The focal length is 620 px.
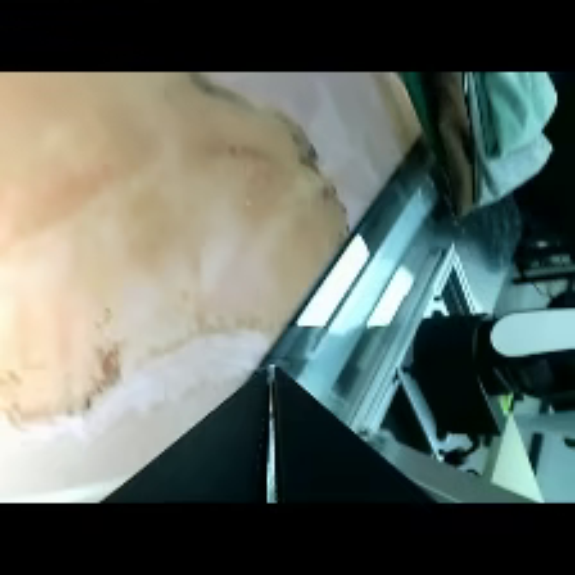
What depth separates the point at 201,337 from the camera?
1.615 feet

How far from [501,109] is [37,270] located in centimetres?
61.1

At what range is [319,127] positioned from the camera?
64.0cm

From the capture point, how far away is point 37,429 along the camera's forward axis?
37.5 cm

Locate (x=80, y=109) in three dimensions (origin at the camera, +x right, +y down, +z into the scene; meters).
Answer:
(-0.125, -0.126, 0.411)

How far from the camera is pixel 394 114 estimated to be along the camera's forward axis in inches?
30.38

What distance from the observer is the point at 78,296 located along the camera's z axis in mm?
403

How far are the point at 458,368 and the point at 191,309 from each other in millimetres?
338

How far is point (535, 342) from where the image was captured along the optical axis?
0.64 meters

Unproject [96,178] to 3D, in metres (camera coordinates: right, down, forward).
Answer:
(-0.117, -0.081, 0.419)

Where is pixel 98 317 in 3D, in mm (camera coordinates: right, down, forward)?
(-114, 13, 415)

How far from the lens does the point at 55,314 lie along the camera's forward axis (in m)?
0.39

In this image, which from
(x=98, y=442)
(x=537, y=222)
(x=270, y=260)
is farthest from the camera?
(x=537, y=222)

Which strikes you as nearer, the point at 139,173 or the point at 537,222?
the point at 139,173

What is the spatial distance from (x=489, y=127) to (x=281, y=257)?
367mm

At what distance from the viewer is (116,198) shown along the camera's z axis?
0.43 meters

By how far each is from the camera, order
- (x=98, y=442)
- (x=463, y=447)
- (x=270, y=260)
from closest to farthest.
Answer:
(x=98, y=442) → (x=270, y=260) → (x=463, y=447)

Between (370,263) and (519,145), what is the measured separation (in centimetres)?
28.8

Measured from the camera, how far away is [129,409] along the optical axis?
43.1cm

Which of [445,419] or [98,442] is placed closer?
[98,442]

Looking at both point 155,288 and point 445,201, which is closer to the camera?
point 155,288

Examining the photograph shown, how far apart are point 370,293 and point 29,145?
410 mm

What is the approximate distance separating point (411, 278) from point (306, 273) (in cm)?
21.0
